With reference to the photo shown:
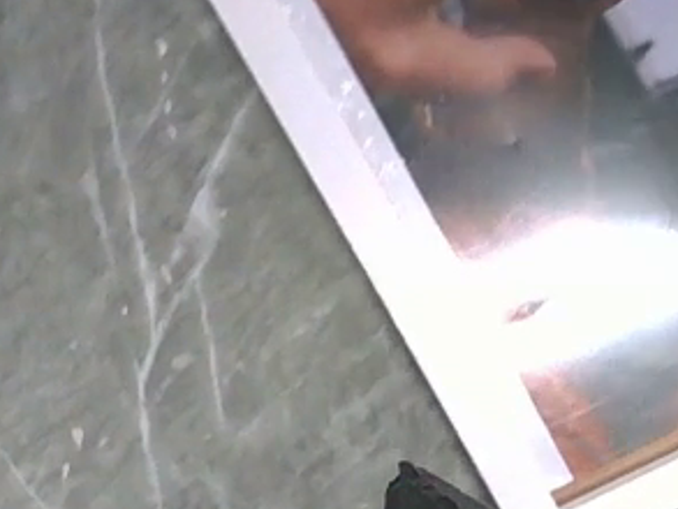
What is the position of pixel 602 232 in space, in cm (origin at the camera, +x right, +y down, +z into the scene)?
(10.8, -0.8, 45.3)

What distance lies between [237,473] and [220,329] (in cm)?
5.6

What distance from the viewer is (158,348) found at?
1.197ft

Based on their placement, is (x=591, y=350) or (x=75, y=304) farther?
(x=591, y=350)

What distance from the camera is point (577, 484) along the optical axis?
448mm

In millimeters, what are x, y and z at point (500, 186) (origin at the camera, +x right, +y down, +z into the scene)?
(63, -26, 430)

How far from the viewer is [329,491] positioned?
396mm

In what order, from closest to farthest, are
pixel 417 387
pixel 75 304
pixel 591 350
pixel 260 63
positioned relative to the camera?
1. pixel 75 304
2. pixel 260 63
3. pixel 417 387
4. pixel 591 350

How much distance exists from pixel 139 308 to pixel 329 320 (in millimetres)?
77

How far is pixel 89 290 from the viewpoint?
1.158 feet

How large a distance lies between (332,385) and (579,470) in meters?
0.124

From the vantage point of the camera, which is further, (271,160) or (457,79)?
(457,79)

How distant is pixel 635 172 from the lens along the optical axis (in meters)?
0.461

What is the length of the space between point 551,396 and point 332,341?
0.342ft

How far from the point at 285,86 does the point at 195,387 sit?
0.385 ft

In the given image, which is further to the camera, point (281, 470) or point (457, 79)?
point (457, 79)

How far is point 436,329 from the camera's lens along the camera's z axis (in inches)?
16.31

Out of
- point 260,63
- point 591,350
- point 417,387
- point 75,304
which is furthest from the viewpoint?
point 591,350

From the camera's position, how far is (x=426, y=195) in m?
0.413

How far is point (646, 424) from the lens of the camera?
0.464m

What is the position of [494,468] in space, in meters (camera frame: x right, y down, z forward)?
(0.063, 0.090, 0.429)

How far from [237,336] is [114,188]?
73 mm

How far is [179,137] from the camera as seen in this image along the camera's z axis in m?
0.370
